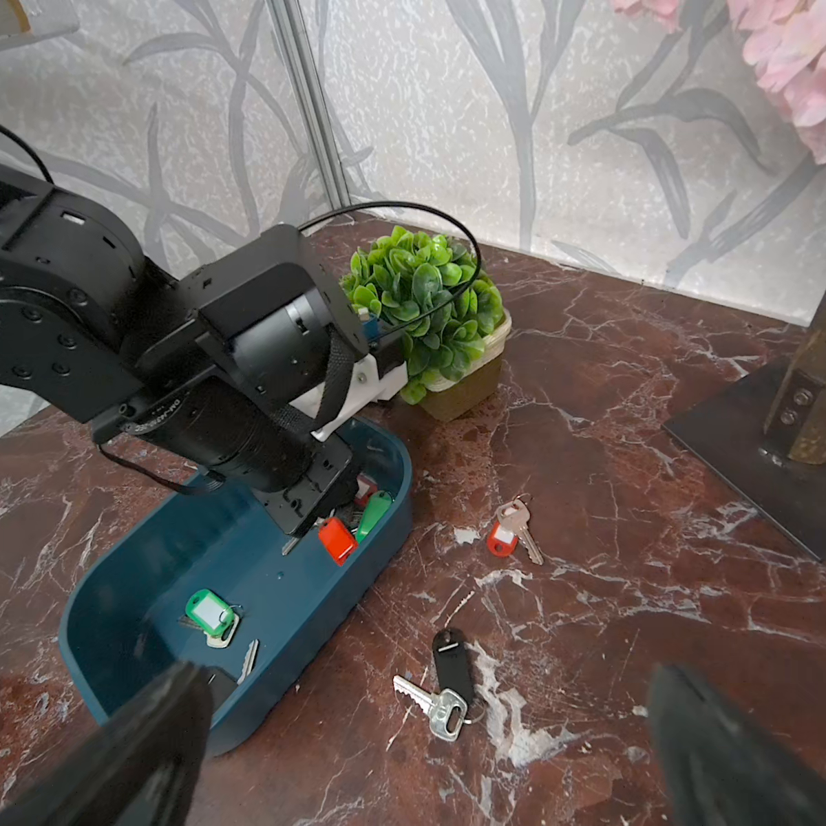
By how much, and which way, is the red tag seen at <500, 543> off to the side of the gripper?
1. left: 0.054 meters
2. right: 0.054 meters
Answer: 2.
distance camera the red tag seen at <500, 543>
1. 0.364 meters
2. 0.525 meters
Answer: 1.
